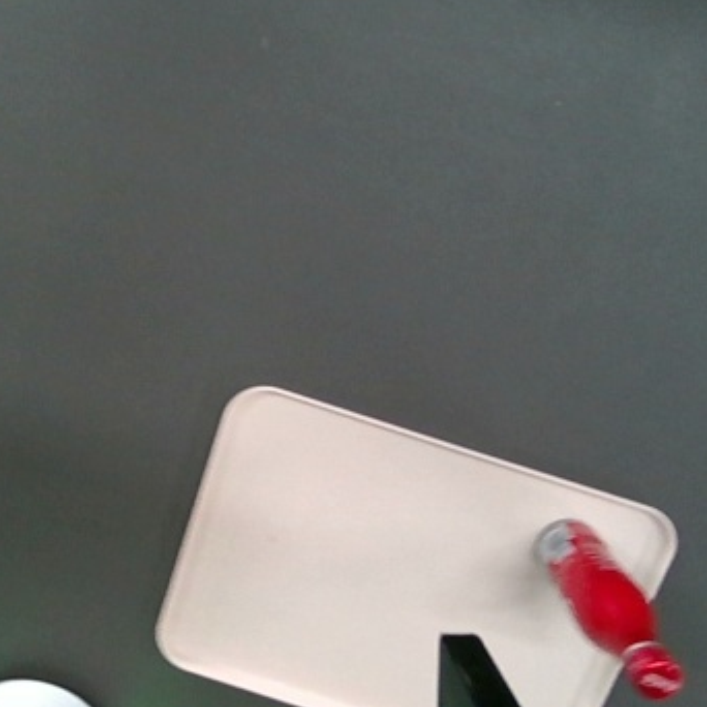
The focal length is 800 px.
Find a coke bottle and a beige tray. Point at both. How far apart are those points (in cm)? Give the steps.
Coke bottle: pixel (602, 602), depth ≈ 52.6 cm
Beige tray: pixel (381, 563), depth ≈ 65.7 cm
Offset across the image ≈ 12.5 cm
Depth offset = 65.7 − 52.6 = 13.1 cm
Total distance = √(offset across the image² + depth offset²) = √(12.5² + 13.1²) = 18.1 cm
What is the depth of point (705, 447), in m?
0.620
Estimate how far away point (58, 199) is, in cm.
61.8
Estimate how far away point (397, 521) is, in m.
0.649
